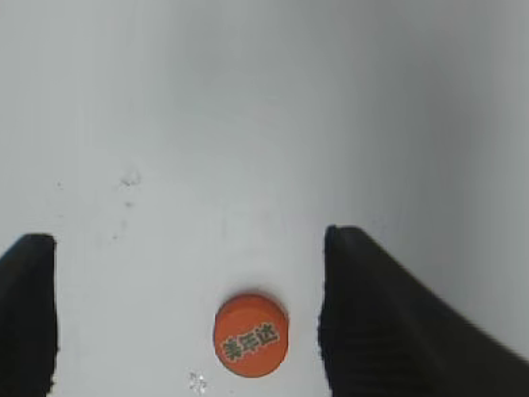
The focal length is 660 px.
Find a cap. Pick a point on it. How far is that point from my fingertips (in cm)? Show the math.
Where the fingertips would meet: at (190, 282), depth ≈ 12.1 cm
Cap: at (249, 338), depth ≈ 25.4 cm
Ahead = object depth − fingertip depth = 25.4 − 12.1 = 13.3 cm
Right of the fingertips ≈ 2.1 cm
Down from the fingertips ≈ 4.9 cm
Distance = √(ahead² + right² + down²) = √(13.3² + 2.1² + 4.9²) = 14.3 cm
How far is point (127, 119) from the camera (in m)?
0.263
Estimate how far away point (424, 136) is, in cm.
25.2
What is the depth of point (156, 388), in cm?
27.4
